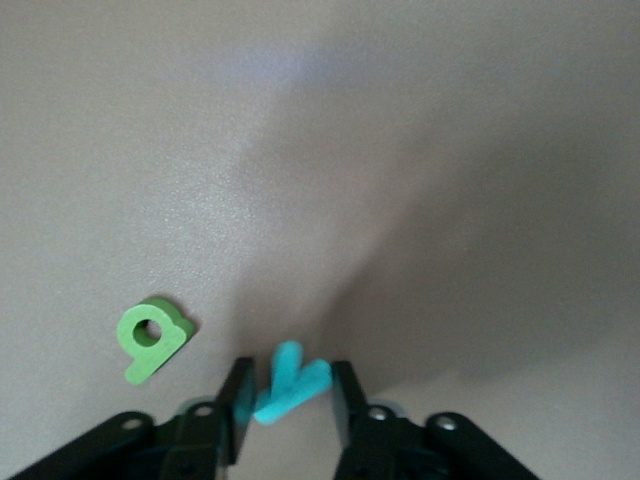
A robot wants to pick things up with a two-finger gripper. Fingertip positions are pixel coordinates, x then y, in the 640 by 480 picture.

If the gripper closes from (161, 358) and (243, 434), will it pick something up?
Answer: No

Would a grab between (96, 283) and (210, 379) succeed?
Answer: Yes

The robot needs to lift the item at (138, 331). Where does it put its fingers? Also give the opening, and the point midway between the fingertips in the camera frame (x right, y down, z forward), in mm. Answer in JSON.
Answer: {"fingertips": [[107, 294], [191, 374]], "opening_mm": 47, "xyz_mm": [-70, 38, 156]}

